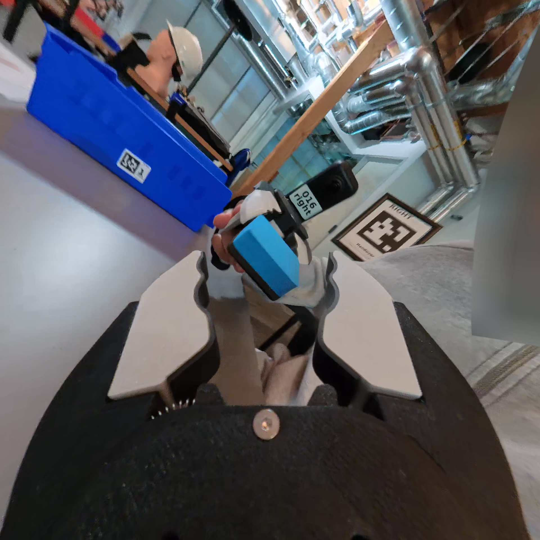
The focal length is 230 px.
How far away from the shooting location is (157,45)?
1.29m

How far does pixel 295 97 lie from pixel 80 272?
5269 millimetres

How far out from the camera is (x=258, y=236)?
0.471 ft

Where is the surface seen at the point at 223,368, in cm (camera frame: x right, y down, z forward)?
(-4.5, 9.5, 21.9)

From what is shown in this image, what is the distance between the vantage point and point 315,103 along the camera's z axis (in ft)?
8.36

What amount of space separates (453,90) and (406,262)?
2712mm

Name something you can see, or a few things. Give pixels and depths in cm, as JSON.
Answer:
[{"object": "blue bin", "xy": [117, 137], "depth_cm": 32.6}, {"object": "block", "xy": [263, 257], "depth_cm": 14.1}, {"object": "framed marker board", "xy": [385, 227], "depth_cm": 87.4}]

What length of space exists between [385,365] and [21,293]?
7.92 inches

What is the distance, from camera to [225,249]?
0.27 metres

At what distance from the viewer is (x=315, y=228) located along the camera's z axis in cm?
387.2

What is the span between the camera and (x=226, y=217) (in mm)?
231

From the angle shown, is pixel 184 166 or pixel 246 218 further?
pixel 184 166

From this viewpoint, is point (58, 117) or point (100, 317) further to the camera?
point (58, 117)

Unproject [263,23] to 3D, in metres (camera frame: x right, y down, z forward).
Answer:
(-0.111, -4.320, 3.966)

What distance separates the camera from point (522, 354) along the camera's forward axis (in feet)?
0.67

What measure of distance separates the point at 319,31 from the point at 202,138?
3266 millimetres

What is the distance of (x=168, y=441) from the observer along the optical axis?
0.05 metres

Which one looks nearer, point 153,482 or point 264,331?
point 153,482
